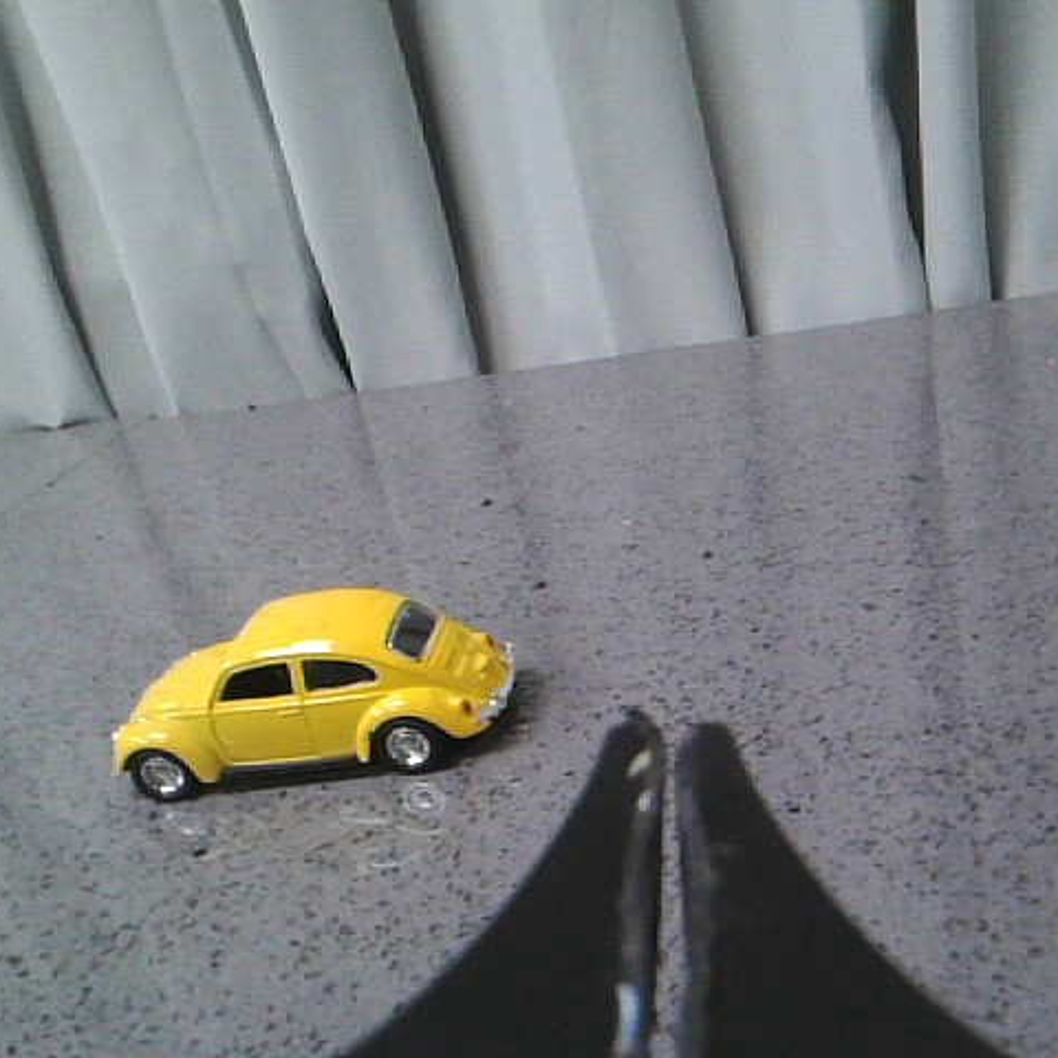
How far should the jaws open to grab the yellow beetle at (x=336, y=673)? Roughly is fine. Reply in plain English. The width of the yellow beetle at (x=336, y=673) is 0.05 m.
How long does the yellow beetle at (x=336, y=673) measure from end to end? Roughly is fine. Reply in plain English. The overall length of the yellow beetle at (x=336, y=673) works out to 0.10 m.
